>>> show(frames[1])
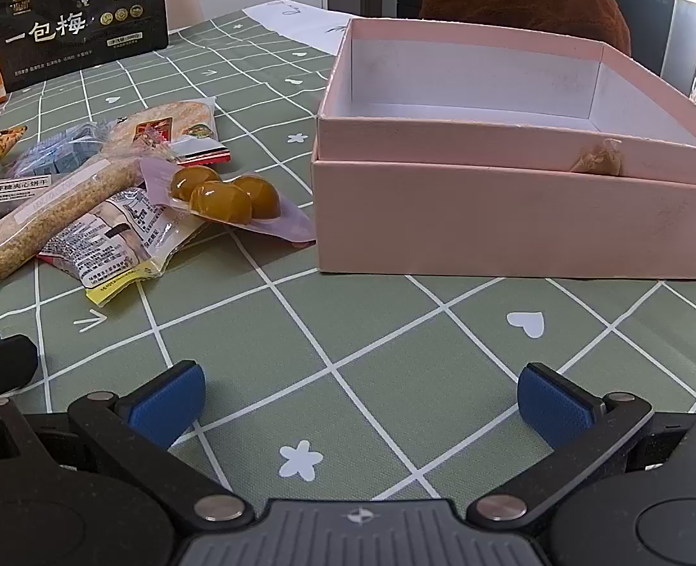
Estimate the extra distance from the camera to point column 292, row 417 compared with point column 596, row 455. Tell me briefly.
80 millimeters.
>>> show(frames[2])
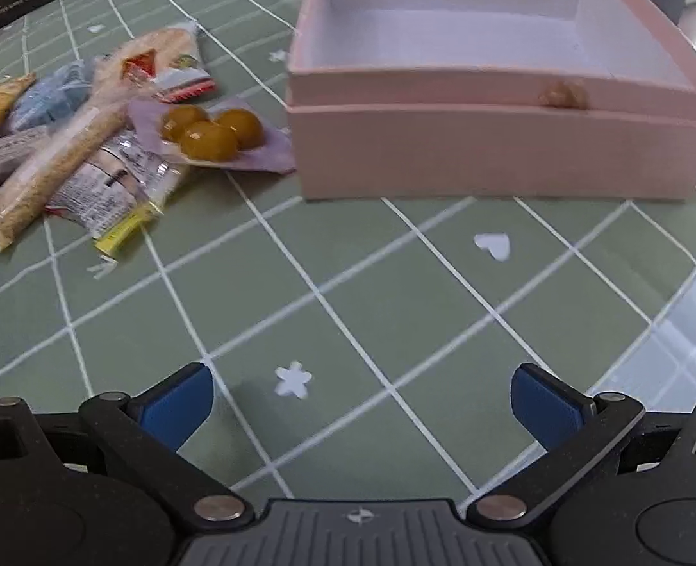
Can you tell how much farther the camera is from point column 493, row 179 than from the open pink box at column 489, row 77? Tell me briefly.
40 millimeters behind.
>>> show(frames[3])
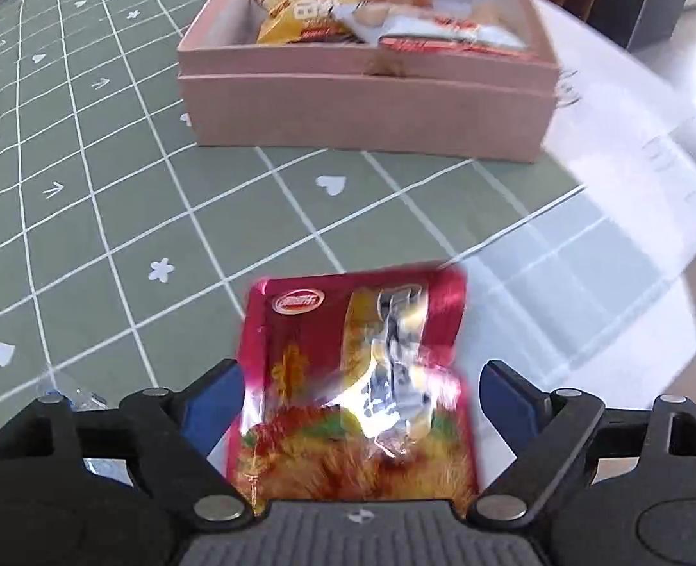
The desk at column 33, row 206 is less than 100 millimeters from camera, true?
No
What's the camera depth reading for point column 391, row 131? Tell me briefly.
Depth: 244 millimeters.
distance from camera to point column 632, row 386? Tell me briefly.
189 millimeters from the camera.
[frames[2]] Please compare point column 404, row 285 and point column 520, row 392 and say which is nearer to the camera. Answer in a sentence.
The closer one is point column 520, row 392.
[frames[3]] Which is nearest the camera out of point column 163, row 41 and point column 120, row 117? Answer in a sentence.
Point column 120, row 117 is in front.
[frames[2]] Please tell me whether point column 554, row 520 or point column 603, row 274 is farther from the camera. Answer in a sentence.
That would be point column 603, row 274.
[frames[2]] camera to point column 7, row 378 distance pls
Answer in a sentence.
Its depth is about 170 millimeters.
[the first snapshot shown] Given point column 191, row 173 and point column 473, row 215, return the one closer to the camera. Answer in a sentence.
Point column 473, row 215 is nearer.
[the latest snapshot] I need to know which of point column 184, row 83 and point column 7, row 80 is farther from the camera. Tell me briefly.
Looks like point column 7, row 80.
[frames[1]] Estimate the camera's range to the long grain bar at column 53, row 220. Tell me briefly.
Somewhere near 204 millimeters.
